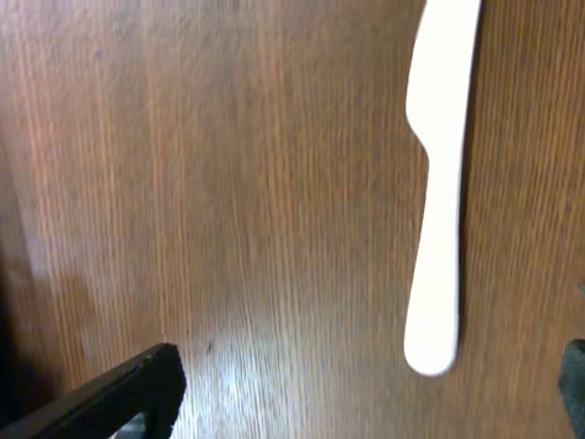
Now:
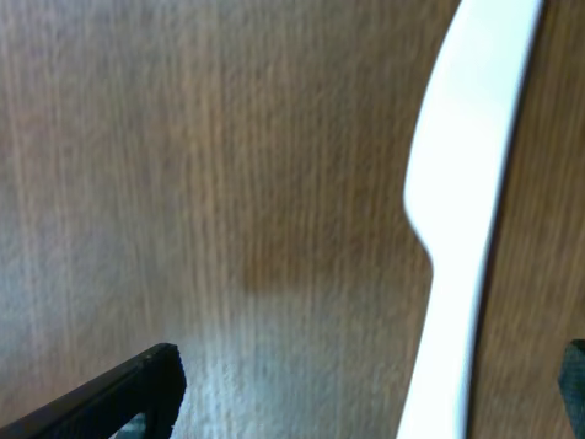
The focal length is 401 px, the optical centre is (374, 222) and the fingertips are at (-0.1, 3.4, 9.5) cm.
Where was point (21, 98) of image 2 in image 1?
[155, 64]
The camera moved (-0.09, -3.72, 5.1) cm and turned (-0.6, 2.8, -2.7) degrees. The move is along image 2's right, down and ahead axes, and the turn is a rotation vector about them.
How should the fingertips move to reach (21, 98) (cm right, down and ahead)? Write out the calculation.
Match in image 1: (155, 64)
Lens distortion: small
With the camera's turn undone = (155, 64) rotated by (0.6, -2.8, 2.7) degrees = (136, 44)
Disparity in x = 136 − 21 = 115 px
Pixels from centre = 136 − 374 = -238 px
Depth = (focal length × move right − pixels from centre × move ahead) / disparity = (401 × (-0.09) − (-238) × 5.1) / 115 = (-36.09 − (-1213.8)) / 115 = 1177.71 / 115 = 10.2 cm
Right of the camera = (x − centre x) × depth / focal length = (21 − 374) × 10.2 / 401 = -9.0 cm
Down from the camera = (y − centre y) × depth / focal length = (98 − 222) × 10.2 / 401 = -3.2 cm
Offset = (right, down, depth) − fingertips = (-9.0, -3.2, 10.2) − (-0.1, 3.4, 9.5) = (-8.9, -6.6, 0.7) cm
Between the fingers? no
